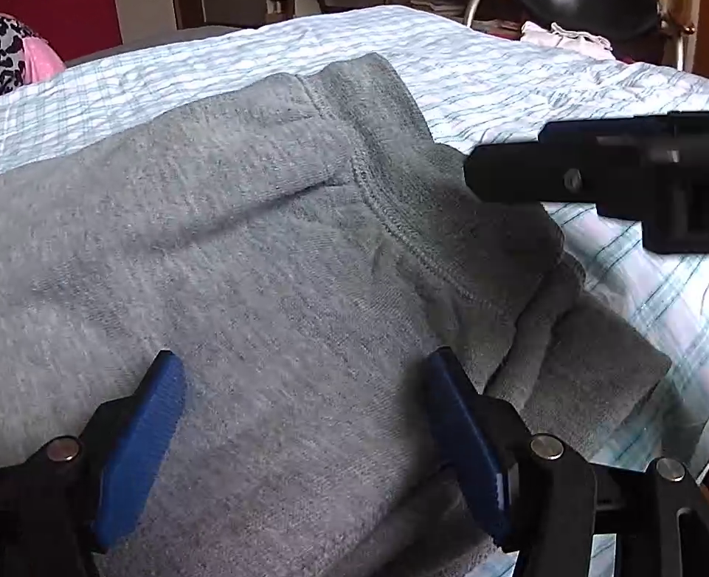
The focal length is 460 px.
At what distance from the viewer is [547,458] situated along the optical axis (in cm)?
7.4

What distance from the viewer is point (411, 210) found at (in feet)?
0.494

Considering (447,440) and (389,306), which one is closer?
(447,440)

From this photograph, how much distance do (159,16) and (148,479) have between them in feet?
13.703

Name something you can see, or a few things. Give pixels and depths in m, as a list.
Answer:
- folded grey fleece pants (237, 286): 0.133 m

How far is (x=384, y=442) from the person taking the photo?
107mm

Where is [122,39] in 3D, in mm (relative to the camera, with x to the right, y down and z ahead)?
(-1846, -1978, 2894)

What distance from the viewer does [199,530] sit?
8.6cm

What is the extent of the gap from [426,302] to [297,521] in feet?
0.238

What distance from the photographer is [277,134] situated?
0.155 metres

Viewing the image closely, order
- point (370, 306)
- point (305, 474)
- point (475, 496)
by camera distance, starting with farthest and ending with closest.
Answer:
point (370, 306) → point (305, 474) → point (475, 496)

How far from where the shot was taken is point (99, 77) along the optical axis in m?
0.554

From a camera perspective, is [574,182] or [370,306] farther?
[370,306]

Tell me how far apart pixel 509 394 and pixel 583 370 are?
1.05 inches

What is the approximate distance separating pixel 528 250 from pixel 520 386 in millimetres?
46

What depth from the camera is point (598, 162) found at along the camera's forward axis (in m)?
0.095

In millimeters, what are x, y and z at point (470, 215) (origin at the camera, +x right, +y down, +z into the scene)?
(39, -24, 147)

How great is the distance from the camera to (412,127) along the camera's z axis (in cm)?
16.7
